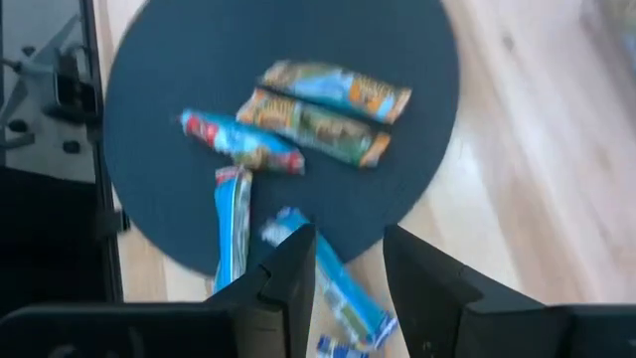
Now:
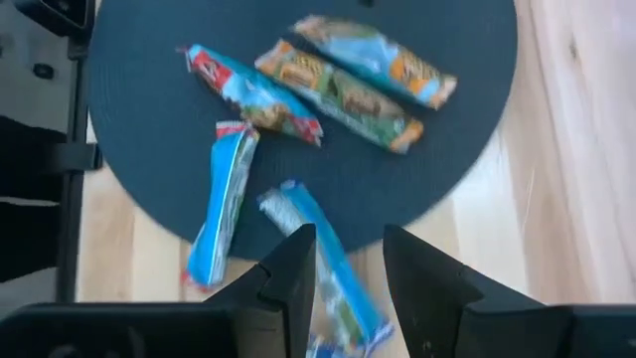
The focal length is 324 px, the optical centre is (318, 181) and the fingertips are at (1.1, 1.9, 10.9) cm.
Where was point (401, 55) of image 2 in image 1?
[355, 83]
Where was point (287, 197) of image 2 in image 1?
[284, 223]
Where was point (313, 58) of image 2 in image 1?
[284, 99]
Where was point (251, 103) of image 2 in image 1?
[240, 150]
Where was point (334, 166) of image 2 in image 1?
[319, 189]
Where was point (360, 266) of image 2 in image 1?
[358, 273]
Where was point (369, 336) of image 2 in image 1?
[375, 334]
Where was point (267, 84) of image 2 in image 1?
[249, 130]
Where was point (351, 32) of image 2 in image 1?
[311, 72]
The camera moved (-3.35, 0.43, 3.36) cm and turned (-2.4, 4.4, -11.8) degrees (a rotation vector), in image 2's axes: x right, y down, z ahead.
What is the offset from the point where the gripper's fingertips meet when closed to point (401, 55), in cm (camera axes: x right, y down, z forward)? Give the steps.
Match in image 1: (355, 83)
Lens distortion: small
With the camera's turn undone = (355, 83) rotated by (2.4, -4.4, 11.8) degrees = (351, 76)
Disparity in x = 351 - 401 = -50 px
Pixels from centre = 351 - 318 = 33 px
Depth = (focal length * move right - pixels from centre * move ahead) / disparity = (324 * (-3.35) - 33 * 3.36) / (-50) = (-1085.4 - 110.88) / (-50) = -1196.28 / (-50) = 23.9 cm
Right of the camera = (x - centre x) * depth / focal length = (401 - 318) * 23.9 / 324 = 6.1 cm
Down from the camera = (y - centre y) * depth / focal length = (55 - 181) * 23.9 / 324 = -9.3 cm
Offset = (right, down, depth) - fingertips = (6.1, -9.3, 23.9) - (1.1, 1.9, 10.9) = (5.0, -11.2, 13.0) cm
Between the fingers? no
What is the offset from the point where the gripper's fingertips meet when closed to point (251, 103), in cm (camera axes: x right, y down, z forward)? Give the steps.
Match in image 1: (240, 150)
Lens distortion: small
With the camera's turn undone = (240, 150) rotated by (2.4, -4.4, 11.8) degrees = (222, 117)
Disparity in x = 222 - 251 = -29 px
Pixels from centre = 222 - 318 = -96 px
Depth = (focal length * move right - pixels from centre * move ahead) / disparity = (324 * (-3.35) - (-96) * 3.36) / (-29) = (-1085.4 - (-322.56)) / (-29) = -762.84 / (-29) = 26.3 cm
Right of the camera = (x - centre x) * depth / focal length = (251 - 318) * 26.3 / 324 = -5.4 cm
Down from the camera = (y - centre y) * depth / focal length = (103 - 181) * 26.3 / 324 = -6.3 cm
Offset = (right, down, depth) - fingertips = (-5.4, -6.3, 26.3) - (1.1, 1.9, 10.9) = (-6.5, -8.2, 15.4) cm
Between the fingers? no
